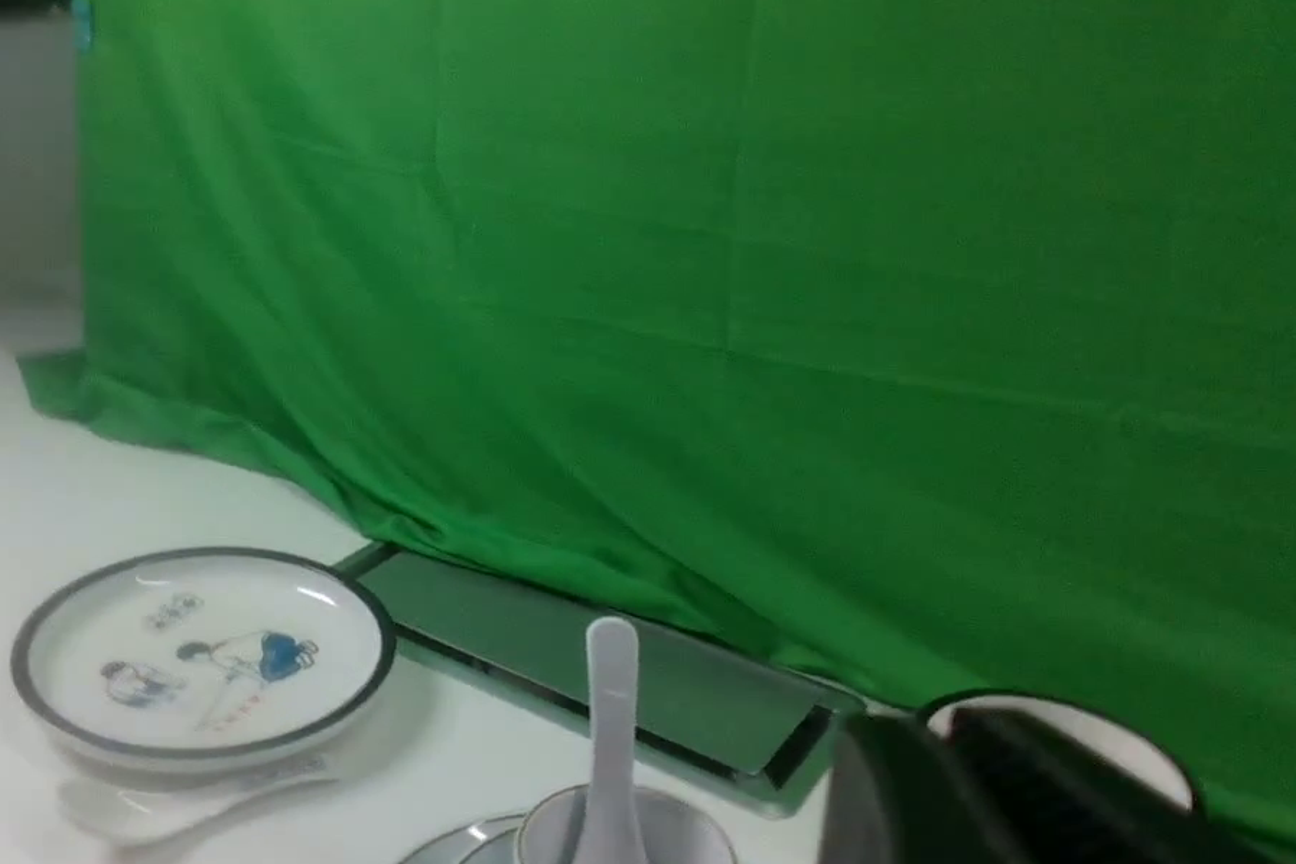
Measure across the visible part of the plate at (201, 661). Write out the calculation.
Real size: about 18.5 cm
Opposite edges: (12, 661), (391, 661)
Size in pixels = 391 - 12 = 379 px
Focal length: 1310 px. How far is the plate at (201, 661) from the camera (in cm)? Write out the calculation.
Distance from the camera = focal length * real size / size in pixels = 1310 * 18.5 / 379 = 63.9 cm
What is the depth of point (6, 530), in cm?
80.6
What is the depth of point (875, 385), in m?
0.64
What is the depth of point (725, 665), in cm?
70.0
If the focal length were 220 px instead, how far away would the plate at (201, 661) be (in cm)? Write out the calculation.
Distance from the camera = focal length * real size / size in pixels = 220 * 18.5 / 379 = 10.7 cm
